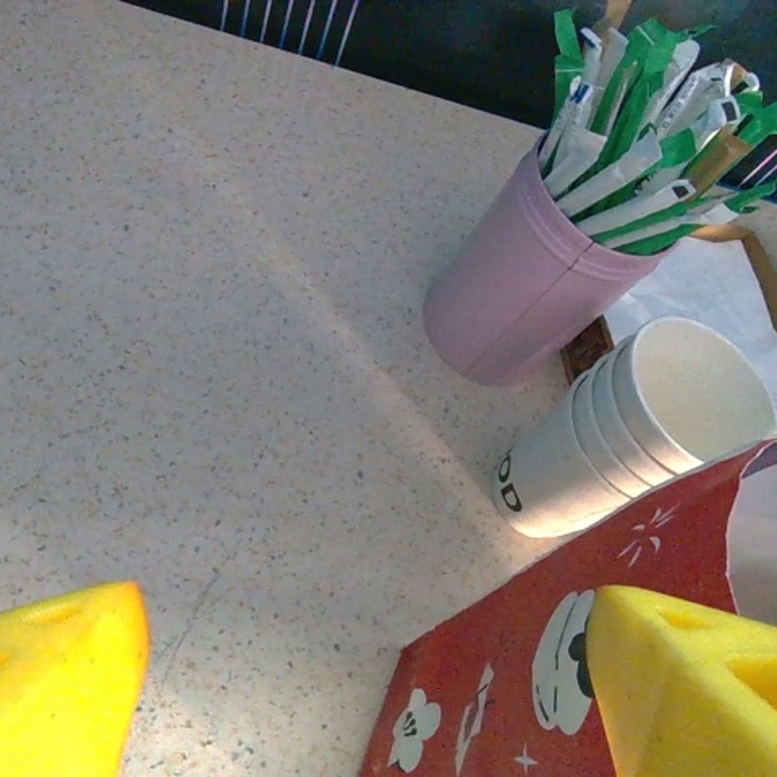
In normalised coordinates running from -1 at the right edge to +1 at the left edge, is the pink cup's horizontal coordinate positive or negative? negative
To make the centring error on the pink cup worse, should the camera be rotated left or right? left
